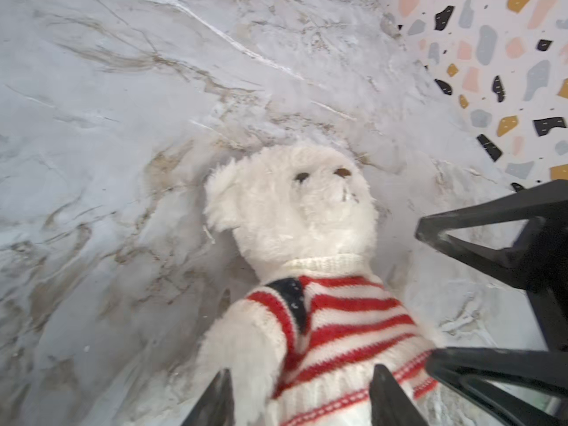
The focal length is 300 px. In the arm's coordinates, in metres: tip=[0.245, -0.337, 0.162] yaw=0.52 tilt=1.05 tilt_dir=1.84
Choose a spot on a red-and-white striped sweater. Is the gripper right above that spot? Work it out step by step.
Red-and-white striped sweater: pixel (341, 328)
Spot straight below the gripper: (248, 395)
Gap right in the picture: about 0.046 m
Gap up in the picture: about 0.029 m
Picture right, in the arm's axes = (cos(yaw), sin(yaw)) = (cos(0.52), sin(0.52)) = (0.868, 0.497)
Picture up, in the arm's axes = (-sin(yaw), cos(yaw)) = (-0.497, 0.868)
Move = gap right * picture right + gap up * picture up = 0.046 * (0.868, 0.497) + 0.029 * (-0.497, 0.868) = (0.026, 0.048) m
Target = tip + move = (0.245, -0.337) + (0.026, 0.048) = (0.271, -0.289) m
Length of the move = sqrt(0.026^2 + 0.048^2) = 0.055 m
Lined up (within 0.02 m)? 0.055 >= 0.02, so no
